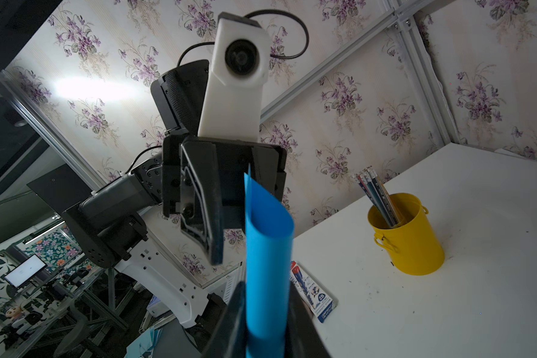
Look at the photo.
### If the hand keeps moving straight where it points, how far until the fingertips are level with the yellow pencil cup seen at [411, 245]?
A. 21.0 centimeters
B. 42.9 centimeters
A

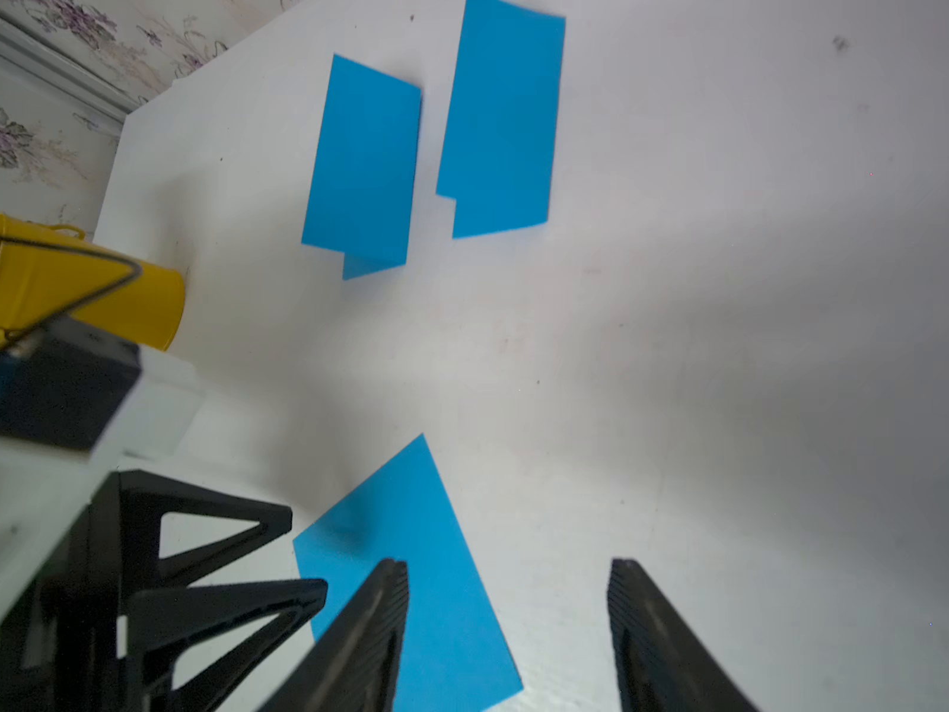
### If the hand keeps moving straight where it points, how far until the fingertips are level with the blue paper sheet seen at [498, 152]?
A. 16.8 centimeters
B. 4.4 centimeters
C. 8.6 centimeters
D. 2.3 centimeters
A

